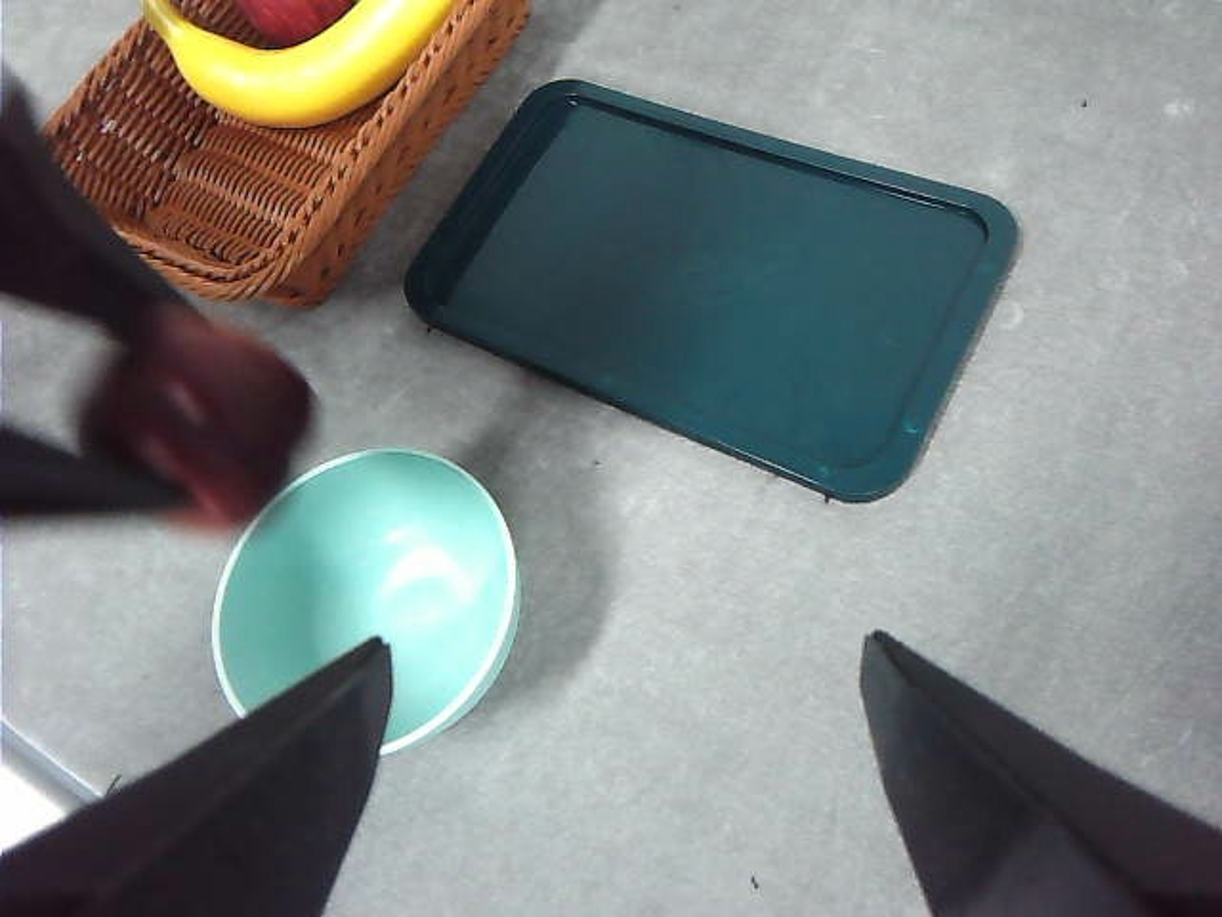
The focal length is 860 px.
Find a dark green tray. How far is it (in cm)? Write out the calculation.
Pixel: (715, 279)
Edge pixels: (479, 165), (963, 370)
Size in pixels = sqrt((963 - 479)^2 + (370 - 165)^2) = 526 px
Actual size ≈ 27.1 cm
Distance = focal length * actual size / size in pixels = 860 * 27.1 / 526 = 44.3 cm
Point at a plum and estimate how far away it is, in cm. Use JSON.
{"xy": [197, 413], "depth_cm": 21.6}
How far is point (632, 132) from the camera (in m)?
0.46
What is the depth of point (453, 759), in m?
0.35
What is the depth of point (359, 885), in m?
0.34
